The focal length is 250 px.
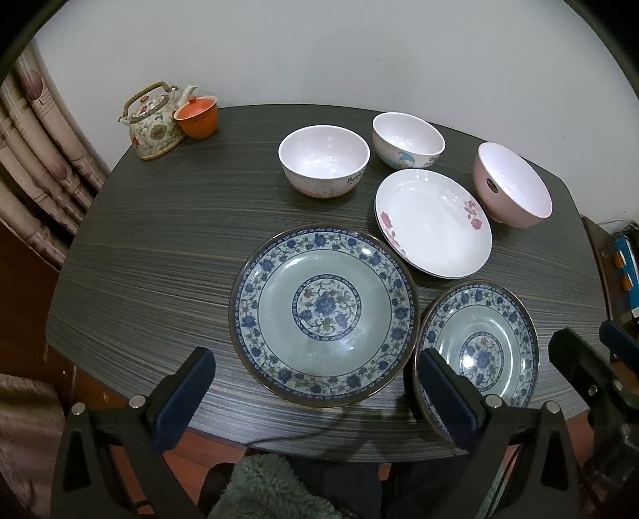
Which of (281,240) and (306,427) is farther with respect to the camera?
(281,240)

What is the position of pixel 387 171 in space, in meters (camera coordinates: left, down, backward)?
(-0.108, -0.158, -0.348)

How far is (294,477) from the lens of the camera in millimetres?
189

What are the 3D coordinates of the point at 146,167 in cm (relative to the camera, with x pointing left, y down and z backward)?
(33.0, -20.7, -36.3)

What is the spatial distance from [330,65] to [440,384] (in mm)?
510

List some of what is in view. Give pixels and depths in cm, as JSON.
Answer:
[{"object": "orange cup", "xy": [198, 116], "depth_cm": 32.6}, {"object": "floral teapot", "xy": [153, 119], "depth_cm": 31.2}]

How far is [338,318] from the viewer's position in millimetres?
254

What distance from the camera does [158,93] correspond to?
0.314 metres

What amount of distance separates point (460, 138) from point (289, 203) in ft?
1.337

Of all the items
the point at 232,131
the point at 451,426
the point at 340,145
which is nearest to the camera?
the point at 451,426

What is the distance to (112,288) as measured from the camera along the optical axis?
0.872 feet

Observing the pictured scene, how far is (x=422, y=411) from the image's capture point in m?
0.200

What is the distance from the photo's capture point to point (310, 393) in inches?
8.60

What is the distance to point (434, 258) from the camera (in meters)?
0.278

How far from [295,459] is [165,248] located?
0.304 metres

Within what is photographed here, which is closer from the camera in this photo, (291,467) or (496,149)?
(291,467)

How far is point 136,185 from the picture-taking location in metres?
0.344

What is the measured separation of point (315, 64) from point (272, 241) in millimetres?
370
